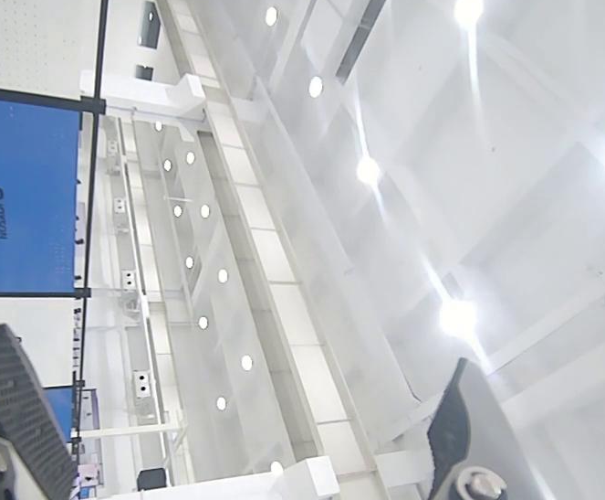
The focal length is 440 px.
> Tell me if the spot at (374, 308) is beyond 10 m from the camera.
no
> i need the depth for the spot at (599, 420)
Around 3.5 m.
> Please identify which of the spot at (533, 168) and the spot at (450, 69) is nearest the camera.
It looks like the spot at (533, 168) is nearer.
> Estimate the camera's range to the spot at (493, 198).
4.5 m or so.
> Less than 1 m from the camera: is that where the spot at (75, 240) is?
no
